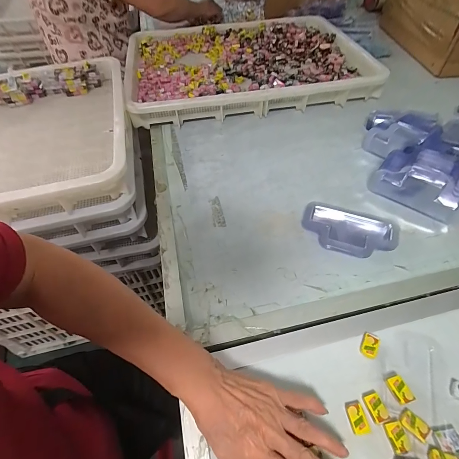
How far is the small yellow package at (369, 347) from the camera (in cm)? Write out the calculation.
Endpoints: (373, 334), (366, 357)
Real size ≈ 2.9 cm
Size in pixels = √((373 - 366)² + (357 - 334)²) = 24 px
Focal length ≈ 280 px
Depth = focal length · real size / size in pixels = 280 · 2.9 / 24 = 33.8 cm
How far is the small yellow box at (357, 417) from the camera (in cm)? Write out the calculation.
Endpoints: (351, 401), (363, 435)
Real size ≈ 3.8 cm
Size in pixels = √((363 - 351)² + (435 - 401)²) = 36 px
Depth = focal length · real size / size in pixels = 280 · 3.8 / 36 = 29.6 cm
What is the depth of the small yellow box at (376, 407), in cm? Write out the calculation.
Endpoints: (368, 391), (384, 422)
Real size ≈ 3.7 cm
Size in pixels = √((384 - 368)² + (422 - 391)²) = 35 px
Depth = focal length · real size / size in pixels = 280 · 3.7 / 35 = 29.6 cm
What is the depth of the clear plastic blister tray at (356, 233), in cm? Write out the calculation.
Endpoints: (301, 220), (397, 245)
Real size ≈ 15.4 cm
Size in pixels = √((397 - 301)² + (245 - 220)²) = 99 px
Depth = focal length · real size / size in pixels = 280 · 15.4 / 99 = 43.6 cm
